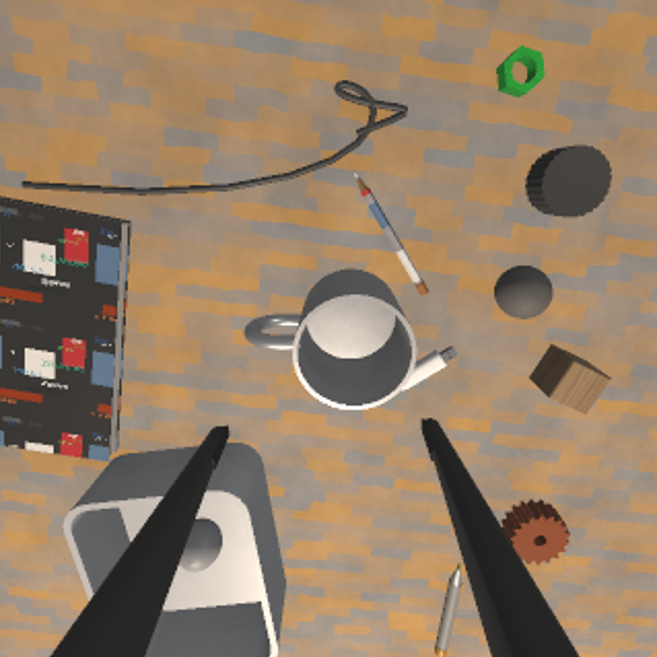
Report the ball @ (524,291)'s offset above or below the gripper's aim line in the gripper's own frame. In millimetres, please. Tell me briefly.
27 mm up in the wrist view.

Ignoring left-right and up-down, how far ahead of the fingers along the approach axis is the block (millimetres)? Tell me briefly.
Something like 115 mm.

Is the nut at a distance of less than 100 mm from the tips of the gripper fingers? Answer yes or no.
No

